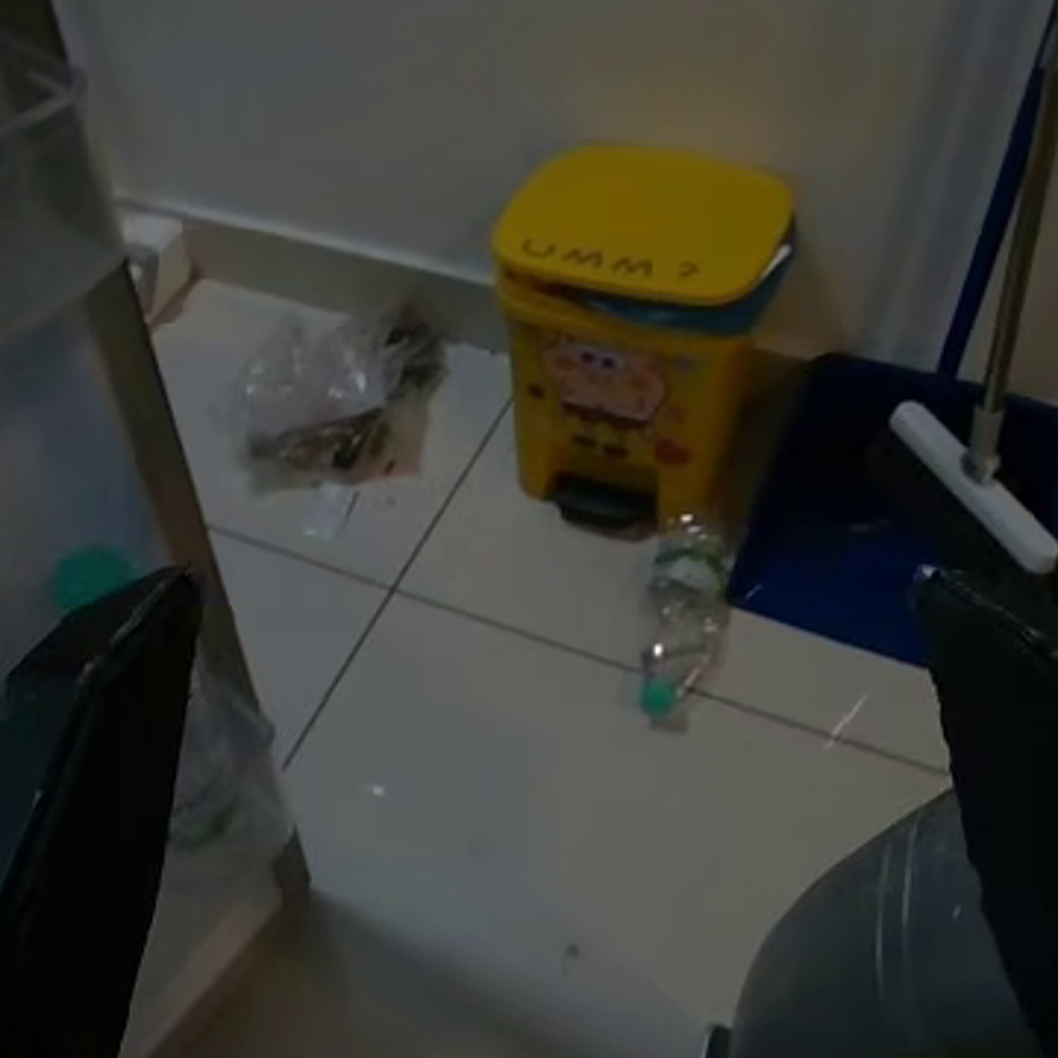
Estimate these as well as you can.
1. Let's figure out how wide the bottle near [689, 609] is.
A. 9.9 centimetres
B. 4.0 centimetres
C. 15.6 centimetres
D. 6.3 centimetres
D.
